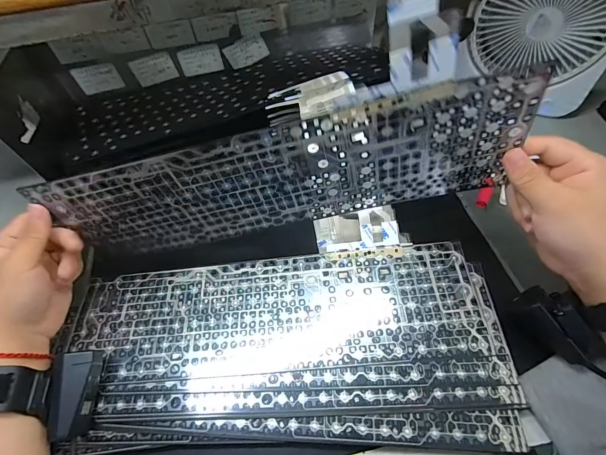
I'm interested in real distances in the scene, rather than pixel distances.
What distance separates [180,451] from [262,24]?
52.8cm

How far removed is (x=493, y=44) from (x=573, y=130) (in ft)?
0.644

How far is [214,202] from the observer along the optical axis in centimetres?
30.3

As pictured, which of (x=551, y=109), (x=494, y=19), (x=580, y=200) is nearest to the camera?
(x=580, y=200)

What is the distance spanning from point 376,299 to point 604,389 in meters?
0.216

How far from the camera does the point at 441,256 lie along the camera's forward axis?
0.353 metres

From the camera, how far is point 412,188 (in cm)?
30.7

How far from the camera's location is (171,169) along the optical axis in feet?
0.880

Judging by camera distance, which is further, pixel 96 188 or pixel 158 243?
pixel 158 243

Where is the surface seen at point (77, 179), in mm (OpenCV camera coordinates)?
(-193, -40, 274)

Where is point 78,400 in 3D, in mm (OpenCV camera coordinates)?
(-198, 153, 277)

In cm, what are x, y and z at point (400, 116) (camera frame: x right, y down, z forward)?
(7.2, -8.1, 24.1)

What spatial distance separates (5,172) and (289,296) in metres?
0.526

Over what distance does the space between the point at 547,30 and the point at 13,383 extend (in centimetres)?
70.1

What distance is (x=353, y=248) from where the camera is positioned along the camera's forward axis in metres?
0.365

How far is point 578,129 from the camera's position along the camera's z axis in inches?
20.34

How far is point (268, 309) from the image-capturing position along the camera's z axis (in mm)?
338

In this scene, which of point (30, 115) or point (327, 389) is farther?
point (30, 115)

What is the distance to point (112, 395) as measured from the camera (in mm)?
303

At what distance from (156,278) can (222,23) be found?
1.171 feet

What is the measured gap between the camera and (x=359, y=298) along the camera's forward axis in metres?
0.336

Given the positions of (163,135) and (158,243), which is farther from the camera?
(163,135)

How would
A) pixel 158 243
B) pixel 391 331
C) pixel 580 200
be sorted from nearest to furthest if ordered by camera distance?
pixel 580 200 → pixel 391 331 → pixel 158 243
